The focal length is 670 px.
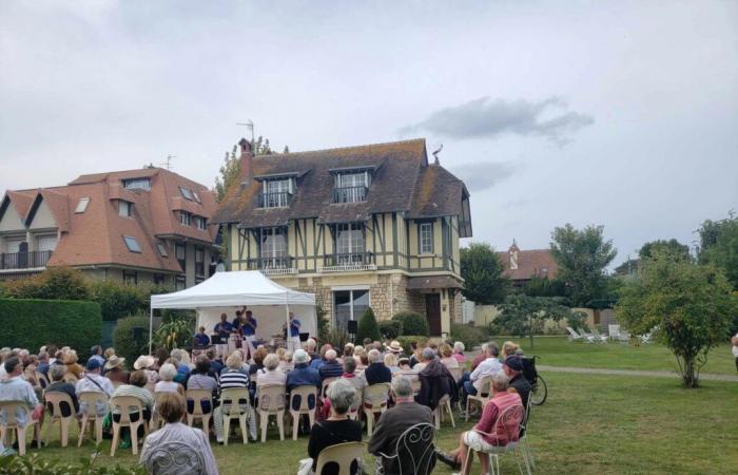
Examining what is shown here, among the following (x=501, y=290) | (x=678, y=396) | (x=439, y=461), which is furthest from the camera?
(x=501, y=290)

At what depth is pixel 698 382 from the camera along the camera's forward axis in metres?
13.6

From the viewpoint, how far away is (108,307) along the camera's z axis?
25703 mm

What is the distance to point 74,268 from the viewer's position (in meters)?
25.9

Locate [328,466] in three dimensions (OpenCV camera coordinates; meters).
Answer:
(-0.31, 1.72, 5.04)

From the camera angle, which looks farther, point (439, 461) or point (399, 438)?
point (439, 461)

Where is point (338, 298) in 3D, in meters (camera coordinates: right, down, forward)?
(-1.25, 2.52, 27.73)

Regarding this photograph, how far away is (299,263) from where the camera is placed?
91.5 feet

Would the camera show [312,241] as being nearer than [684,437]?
No

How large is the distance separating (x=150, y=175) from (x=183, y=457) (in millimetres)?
34937

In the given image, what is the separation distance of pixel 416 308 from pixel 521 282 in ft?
101

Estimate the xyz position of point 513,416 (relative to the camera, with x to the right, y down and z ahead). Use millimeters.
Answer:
(1324, 1633, 6105)

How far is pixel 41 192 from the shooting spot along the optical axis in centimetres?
3083

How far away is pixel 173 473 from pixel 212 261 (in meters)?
34.4

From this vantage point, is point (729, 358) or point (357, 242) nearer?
point (729, 358)

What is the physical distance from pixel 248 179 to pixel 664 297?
21.7 meters

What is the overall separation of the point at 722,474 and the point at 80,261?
27885 millimetres

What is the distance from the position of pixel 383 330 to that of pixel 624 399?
1303 centimetres

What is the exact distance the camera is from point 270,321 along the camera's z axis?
21.4m

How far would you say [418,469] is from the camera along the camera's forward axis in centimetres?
532

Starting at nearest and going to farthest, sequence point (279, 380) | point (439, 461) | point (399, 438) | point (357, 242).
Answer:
point (399, 438) → point (439, 461) → point (279, 380) → point (357, 242)

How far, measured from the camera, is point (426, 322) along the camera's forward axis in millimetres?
25797

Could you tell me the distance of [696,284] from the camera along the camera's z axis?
12.8 metres
